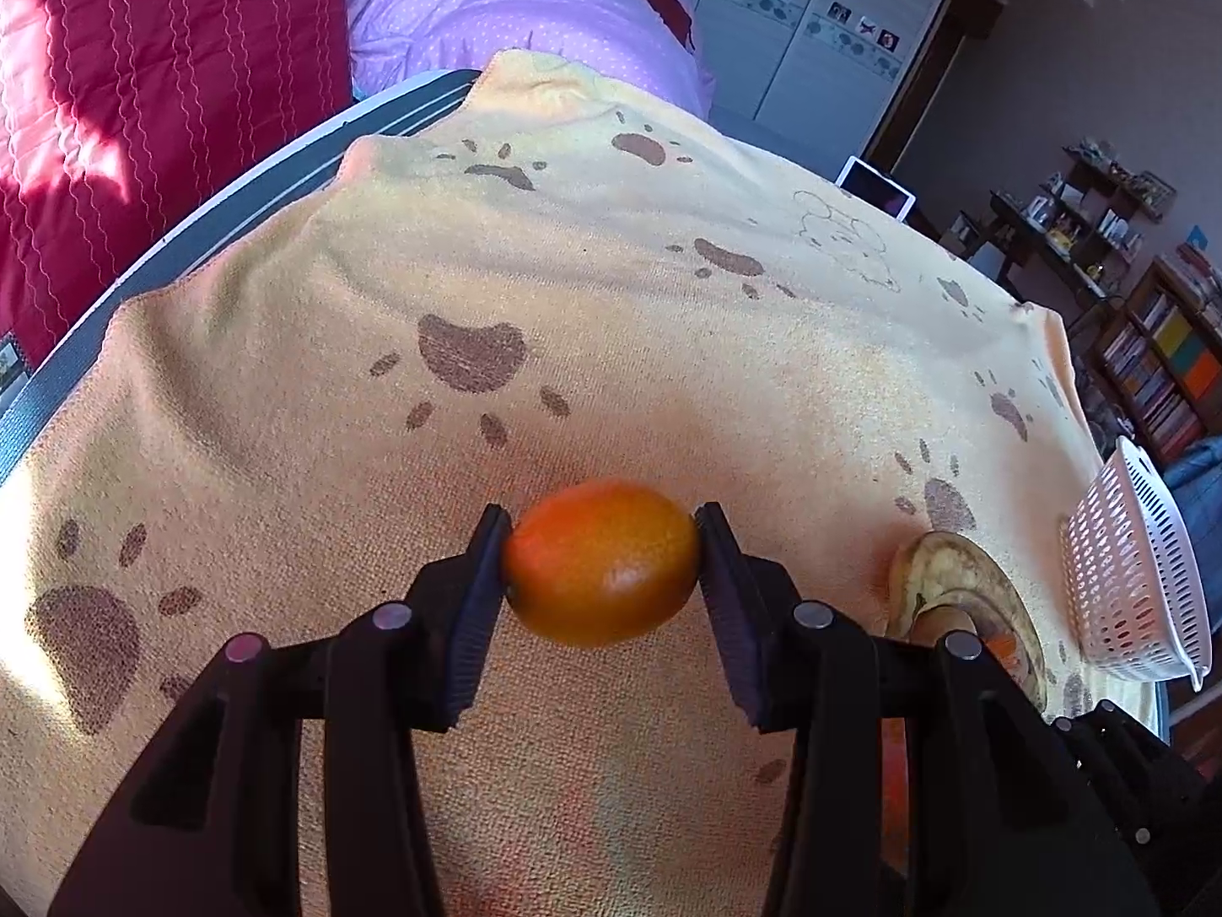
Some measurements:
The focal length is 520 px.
* **width (the orange fruit @ (605, 556)):** 4.2 cm
* **the paw-print towel @ (562, 285) to the orange fruit @ (605, 556) straight line:** 14.9 cm
